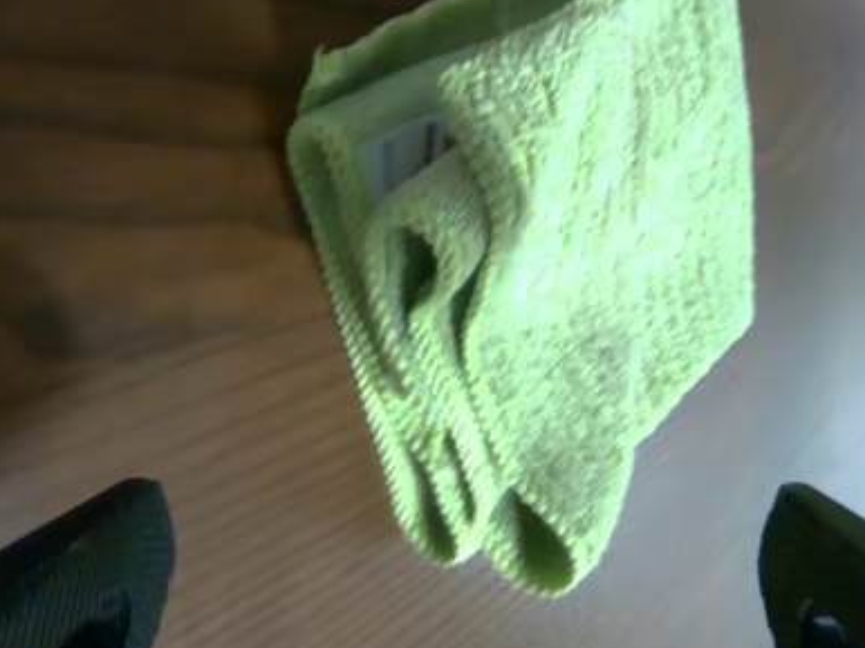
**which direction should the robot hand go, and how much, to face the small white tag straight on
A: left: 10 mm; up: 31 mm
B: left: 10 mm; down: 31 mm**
A: left: 10 mm; up: 31 mm

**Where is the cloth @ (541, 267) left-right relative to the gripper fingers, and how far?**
right: 18 mm

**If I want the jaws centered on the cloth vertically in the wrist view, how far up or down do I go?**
up: 1 mm

